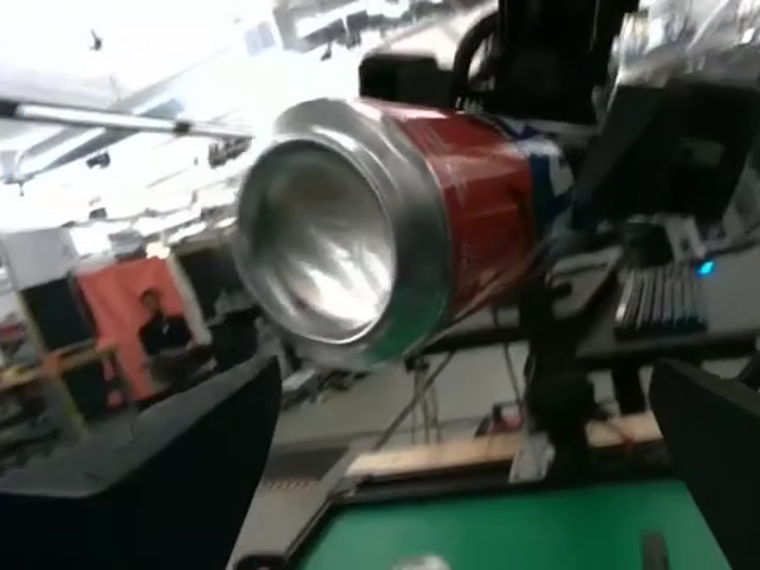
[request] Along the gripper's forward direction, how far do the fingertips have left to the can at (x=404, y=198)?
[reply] 0.9 cm
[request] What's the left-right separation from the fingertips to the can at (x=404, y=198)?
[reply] 1.3 cm left
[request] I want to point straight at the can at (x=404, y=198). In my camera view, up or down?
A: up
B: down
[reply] A: up
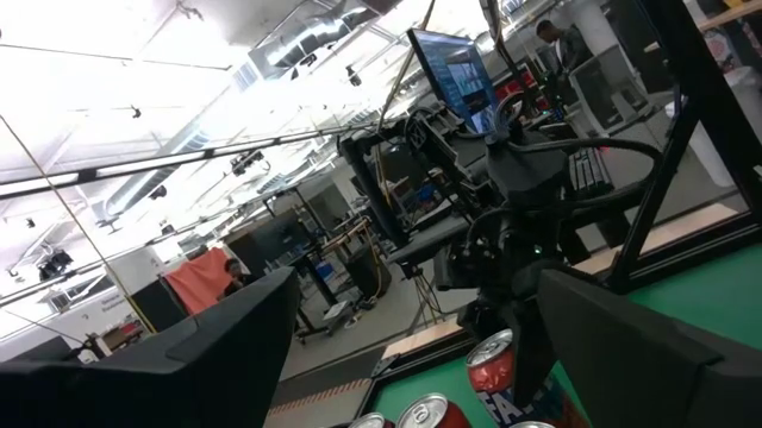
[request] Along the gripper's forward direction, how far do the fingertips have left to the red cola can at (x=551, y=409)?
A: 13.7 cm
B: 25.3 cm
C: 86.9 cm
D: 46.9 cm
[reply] A: 13.7 cm
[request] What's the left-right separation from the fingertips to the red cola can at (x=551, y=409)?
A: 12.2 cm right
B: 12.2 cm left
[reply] A: 12.2 cm right
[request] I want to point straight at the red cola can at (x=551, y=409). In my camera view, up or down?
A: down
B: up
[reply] A: down
